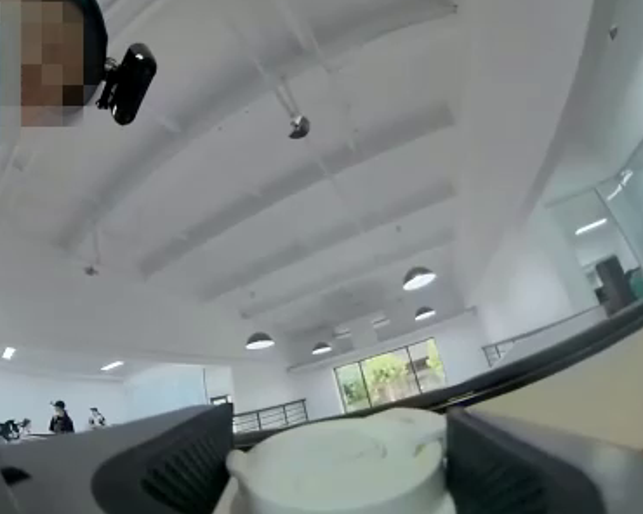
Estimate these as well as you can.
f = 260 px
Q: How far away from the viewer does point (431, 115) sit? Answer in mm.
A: Looks like 2945 millimetres.
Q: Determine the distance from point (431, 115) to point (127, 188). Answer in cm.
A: I'd say 371.3 centimetres.
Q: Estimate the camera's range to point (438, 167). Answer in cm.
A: Depth: 367.3 centimetres.
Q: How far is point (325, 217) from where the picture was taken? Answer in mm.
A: Around 4172 millimetres.
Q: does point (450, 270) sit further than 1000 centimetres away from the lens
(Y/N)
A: N
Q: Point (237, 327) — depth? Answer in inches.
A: 224.9 inches or so.
